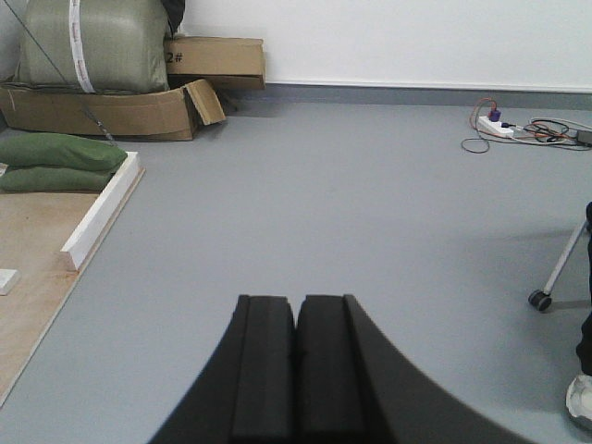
(1) The spot at pixel column 314, row 20 is how far from the camera? Roughly is fine.
Solution: 2.4 m
(2) Please give distance of the spot at pixel column 67, row 252 from the spot at pixel column 129, row 40. Roughly is fine.
Solution: 1.1 m
(3) In this picture, how far from the camera is the spot at pixel column 454, row 55? Roughly is fine.
Solution: 2.5 m
(4) Assess if the spot at pixel column 38, row 368 is at a larger distance from the camera than the spot at pixel column 580, row 56.
Solution: no
